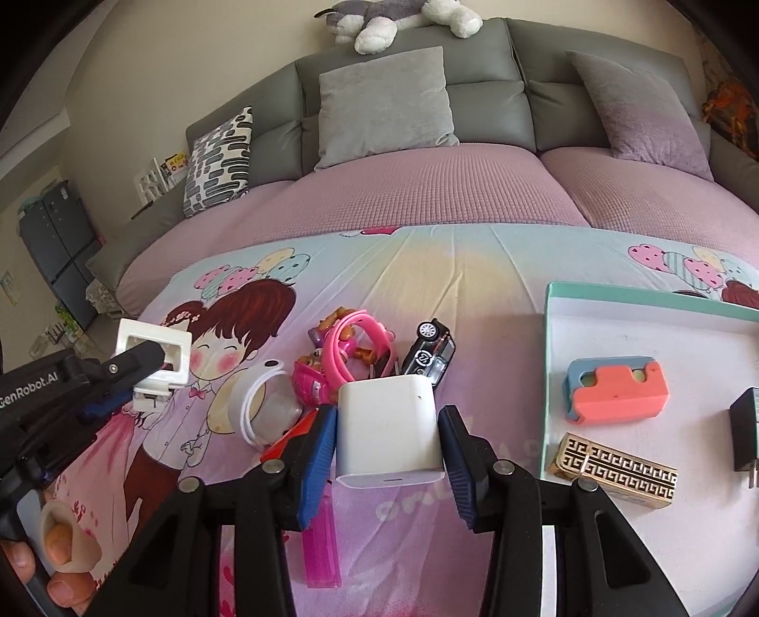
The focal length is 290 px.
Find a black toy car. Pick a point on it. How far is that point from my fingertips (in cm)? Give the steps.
Where the fingertips would meet: pixel (387, 415), depth ≈ 12.9 cm
Black toy car: pixel (430, 354), depth ≈ 17.4 cm
Ahead = object depth - fingertip depth = 17.4 - 12.9 = 4.5 cm
Right of the fingertips ≈ 2.7 cm
Down from the fingertips ≈ -2.5 cm
Distance = √(ahead² + right² + down²) = √(4.5² + 2.7² + (-2.5)²) = 5.8 cm
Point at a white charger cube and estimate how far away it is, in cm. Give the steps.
Pixel: (388, 440)
Edge pixels: (337, 438), (437, 426)
Span in the image = √((437 - 337)² + (438 - 426)²) = 101 px
Real span ≈ 3.9 cm
Distance from the camera = focal length × real span / span in the image = 290 × 3.9 / 101 = 11.2 cm
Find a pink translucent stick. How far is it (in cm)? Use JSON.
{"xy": [320, 540], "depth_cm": 12.9}
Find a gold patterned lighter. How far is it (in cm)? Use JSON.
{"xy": [607, 472], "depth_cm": 10.2}
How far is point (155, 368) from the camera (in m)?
0.115
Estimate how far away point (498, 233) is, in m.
0.290
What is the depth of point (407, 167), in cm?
52.6
